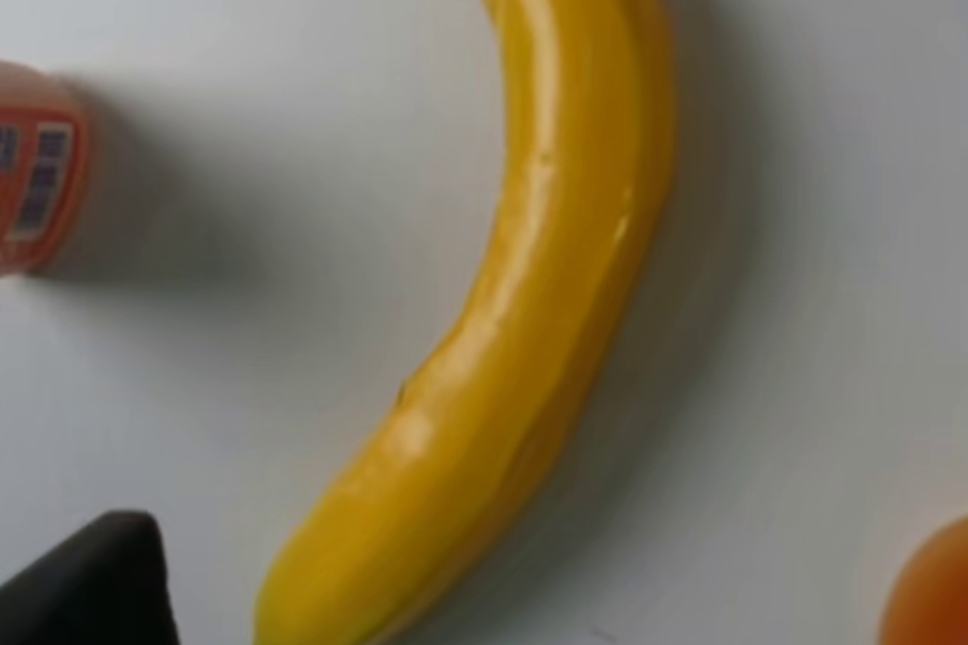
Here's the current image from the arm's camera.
Q1. After applying np.flipud to the image, which would appear higher, the pink bottle located at (27, 125) or the banana?
A1. the banana

Q2. Which way, right or left, should the view swing so the shot moves off the banana and onto the pink bottle located at (27, 125)?
A2. left

Q3. To drag the pink bottle located at (27, 125) away from the banana, should I pull it rightward in the picture?
A3. no

Q4. Reading the image line by line, starting at the top like a page of text, which of the banana or the pink bottle located at (27, 125) comes later?
A4. the banana

